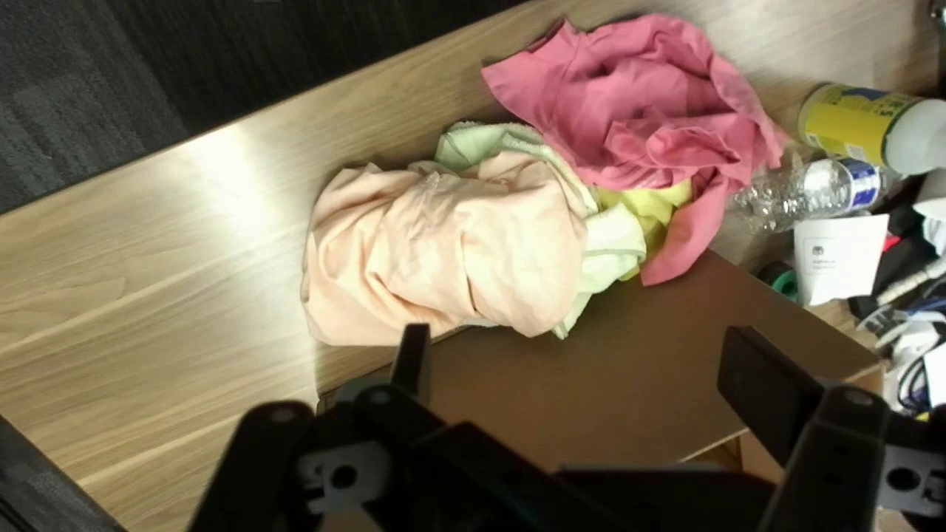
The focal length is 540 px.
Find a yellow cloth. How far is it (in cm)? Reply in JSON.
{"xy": [654, 210], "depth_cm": 56.8}
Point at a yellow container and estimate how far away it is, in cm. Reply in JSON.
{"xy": [850, 122], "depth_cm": 52.7}
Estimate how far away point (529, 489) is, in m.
0.08
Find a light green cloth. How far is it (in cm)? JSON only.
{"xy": [610, 244], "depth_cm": 51.2}
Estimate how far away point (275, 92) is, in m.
1.16
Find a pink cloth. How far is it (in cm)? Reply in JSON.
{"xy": [644, 96], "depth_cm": 51.5}
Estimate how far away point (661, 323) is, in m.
0.53
